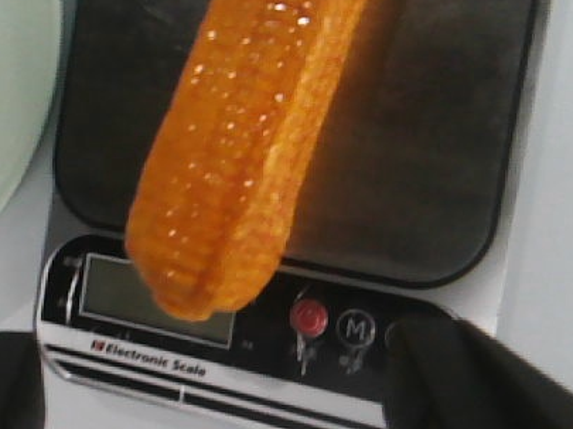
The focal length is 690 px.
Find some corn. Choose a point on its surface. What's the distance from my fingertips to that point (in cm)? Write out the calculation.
Where the fingertips would meet: at (216, 378), depth ≈ 11.7 cm
Corn: at (210, 221), depth ≈ 17.1 cm
Forward = object depth − fingertip depth = 17.1 − 11.7 = 5.4 cm
Right of the fingertips ≈ 0.0 cm
Down from the fingertips ≈ -2.4 cm
Distance = √(forward² + right² + down²) = √(5.4² + 0.0² + (-2.4)²) = 5.9 cm
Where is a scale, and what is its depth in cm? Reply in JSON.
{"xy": [402, 225], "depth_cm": 19.8}
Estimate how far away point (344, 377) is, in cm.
21.5
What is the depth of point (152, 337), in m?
0.233
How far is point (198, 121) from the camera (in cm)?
17.5
